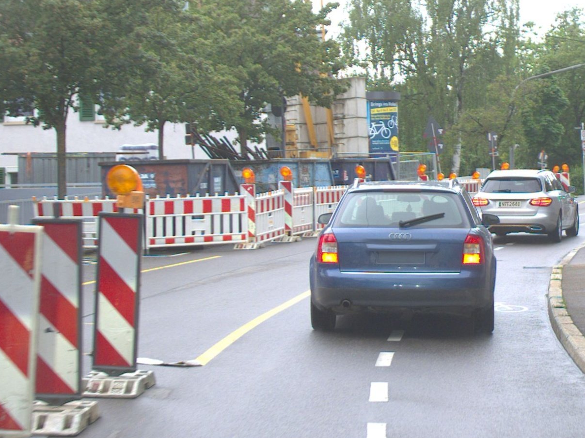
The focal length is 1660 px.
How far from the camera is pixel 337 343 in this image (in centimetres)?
1521

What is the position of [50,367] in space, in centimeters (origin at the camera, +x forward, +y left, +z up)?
(976, 141, -86)

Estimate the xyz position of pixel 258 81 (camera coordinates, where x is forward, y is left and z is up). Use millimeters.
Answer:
(39823, 830, 3282)

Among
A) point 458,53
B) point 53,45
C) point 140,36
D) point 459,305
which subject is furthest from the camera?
point 458,53

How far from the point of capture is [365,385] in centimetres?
1202

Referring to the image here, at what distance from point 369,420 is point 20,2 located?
2441cm

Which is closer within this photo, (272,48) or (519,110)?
(272,48)

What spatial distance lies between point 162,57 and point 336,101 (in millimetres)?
12650

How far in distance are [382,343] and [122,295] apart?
433cm

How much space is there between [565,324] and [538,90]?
49.8m

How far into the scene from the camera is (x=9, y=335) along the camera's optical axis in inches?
327

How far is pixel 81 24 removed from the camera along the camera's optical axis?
106ft

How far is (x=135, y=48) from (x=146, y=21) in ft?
2.28

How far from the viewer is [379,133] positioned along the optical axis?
5019 centimetres

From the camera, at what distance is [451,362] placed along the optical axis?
45.4ft

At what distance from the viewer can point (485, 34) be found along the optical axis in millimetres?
73617

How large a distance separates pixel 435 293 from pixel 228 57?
26.6 meters

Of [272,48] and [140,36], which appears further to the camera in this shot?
[272,48]

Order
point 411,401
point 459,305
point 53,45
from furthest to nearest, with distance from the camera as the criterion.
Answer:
point 53,45 > point 459,305 > point 411,401

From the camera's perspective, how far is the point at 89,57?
1275 inches

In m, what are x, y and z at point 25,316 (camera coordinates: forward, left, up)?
(8.45, 1.34, -0.49)

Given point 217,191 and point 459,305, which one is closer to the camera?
point 459,305

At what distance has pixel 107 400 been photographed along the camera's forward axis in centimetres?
1099
